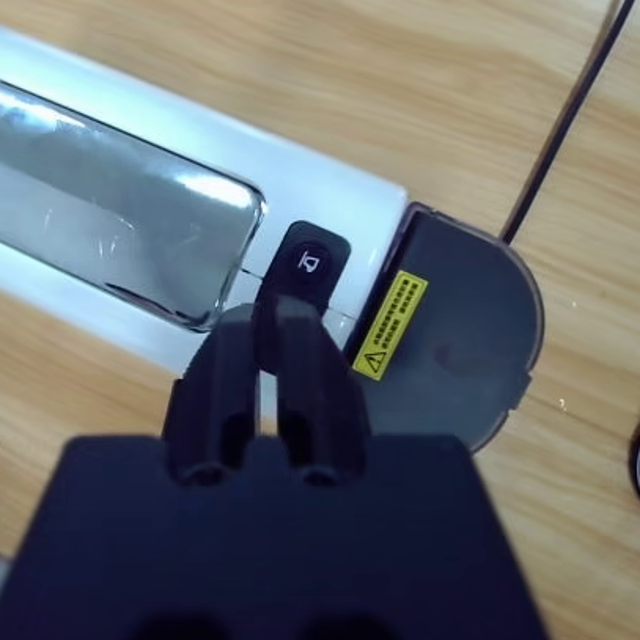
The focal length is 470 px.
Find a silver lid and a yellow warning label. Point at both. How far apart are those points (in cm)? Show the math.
Silver lid: at (51, 194), depth ≈ 15.1 cm
Yellow warning label: at (390, 324), depth ≈ 19.0 cm
Offset in the image plane ≈ 12.8 cm
Depth offset = 19.0 - 15.1 = 3.9 cm
Distance = sqrt(offset in the image plane^2 + depth offset^2) = sqrt(12.8^2 + 3.9^2) = 13.4 cm
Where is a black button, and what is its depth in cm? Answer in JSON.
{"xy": [310, 264], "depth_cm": 14.0}
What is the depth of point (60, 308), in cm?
17.4
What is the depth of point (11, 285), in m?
0.18
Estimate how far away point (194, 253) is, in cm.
14.6
